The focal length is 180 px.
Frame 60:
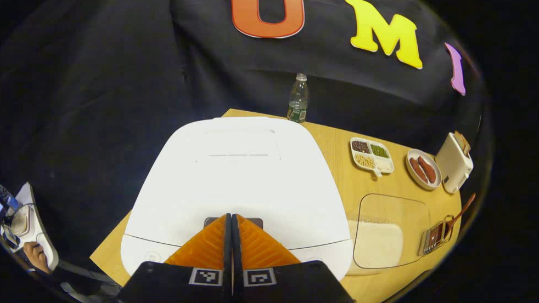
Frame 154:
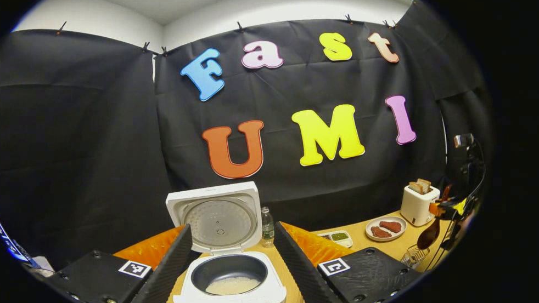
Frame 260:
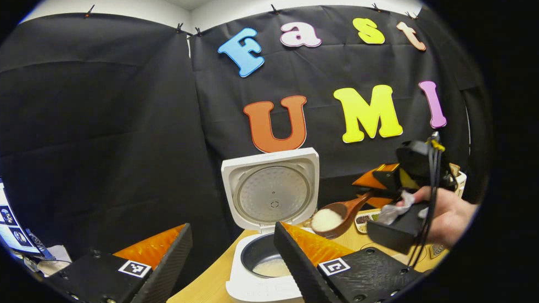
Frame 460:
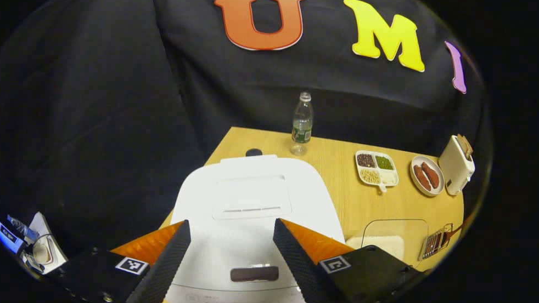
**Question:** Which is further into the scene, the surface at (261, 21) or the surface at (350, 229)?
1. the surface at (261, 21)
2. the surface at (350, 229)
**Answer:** 1. the surface at (261, 21)

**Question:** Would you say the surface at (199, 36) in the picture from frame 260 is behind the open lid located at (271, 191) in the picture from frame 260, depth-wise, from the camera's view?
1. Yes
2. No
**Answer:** 1. Yes

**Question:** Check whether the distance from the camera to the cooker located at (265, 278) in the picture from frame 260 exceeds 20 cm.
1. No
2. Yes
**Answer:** 2. Yes

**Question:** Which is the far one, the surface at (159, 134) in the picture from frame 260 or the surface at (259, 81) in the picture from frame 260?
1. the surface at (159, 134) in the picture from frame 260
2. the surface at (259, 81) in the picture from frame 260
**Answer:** 2. the surface at (259, 81) in the picture from frame 260

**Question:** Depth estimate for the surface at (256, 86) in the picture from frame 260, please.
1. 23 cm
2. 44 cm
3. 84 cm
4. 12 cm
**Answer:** 3. 84 cm

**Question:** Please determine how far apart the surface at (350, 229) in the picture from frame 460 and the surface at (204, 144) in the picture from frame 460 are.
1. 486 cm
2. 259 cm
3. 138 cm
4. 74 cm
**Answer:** 4. 74 cm

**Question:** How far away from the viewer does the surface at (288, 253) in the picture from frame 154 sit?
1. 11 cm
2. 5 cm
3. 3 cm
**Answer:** 1. 11 cm

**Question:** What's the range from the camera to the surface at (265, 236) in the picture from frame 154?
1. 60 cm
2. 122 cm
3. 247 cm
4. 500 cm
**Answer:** 1. 60 cm

